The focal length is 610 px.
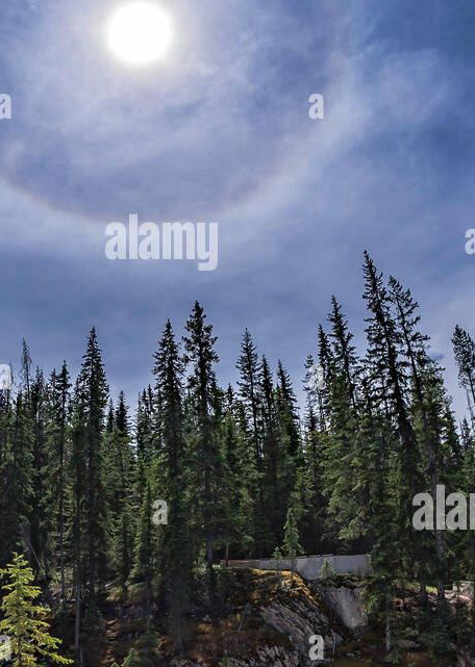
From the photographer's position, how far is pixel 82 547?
46.5 m

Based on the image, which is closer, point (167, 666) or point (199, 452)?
point (167, 666)

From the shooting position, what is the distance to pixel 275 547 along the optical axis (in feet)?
163

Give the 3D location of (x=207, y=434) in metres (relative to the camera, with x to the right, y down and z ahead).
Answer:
(-2.44, 7.28, 45.25)

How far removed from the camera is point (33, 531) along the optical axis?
5863cm

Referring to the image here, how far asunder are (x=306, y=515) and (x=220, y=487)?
40.1ft

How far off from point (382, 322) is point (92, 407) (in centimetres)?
2375

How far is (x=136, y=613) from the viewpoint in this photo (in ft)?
149

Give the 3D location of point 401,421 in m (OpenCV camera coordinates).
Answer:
(10.32, 5.61, 41.85)

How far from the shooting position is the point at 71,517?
163ft

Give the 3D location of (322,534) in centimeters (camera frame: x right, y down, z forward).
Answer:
(662, 1652, 5330)

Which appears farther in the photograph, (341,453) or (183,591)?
(341,453)

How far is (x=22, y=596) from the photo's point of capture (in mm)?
13489

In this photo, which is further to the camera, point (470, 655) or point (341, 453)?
point (341, 453)

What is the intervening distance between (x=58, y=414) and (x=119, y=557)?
45.9 feet

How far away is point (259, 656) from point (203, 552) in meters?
9.40

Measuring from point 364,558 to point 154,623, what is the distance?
48.5 ft

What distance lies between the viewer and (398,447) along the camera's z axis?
41.9 m

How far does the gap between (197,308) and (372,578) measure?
22.8 m

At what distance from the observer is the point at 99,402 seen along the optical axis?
1972 inches

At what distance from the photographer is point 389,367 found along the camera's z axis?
43.2 m
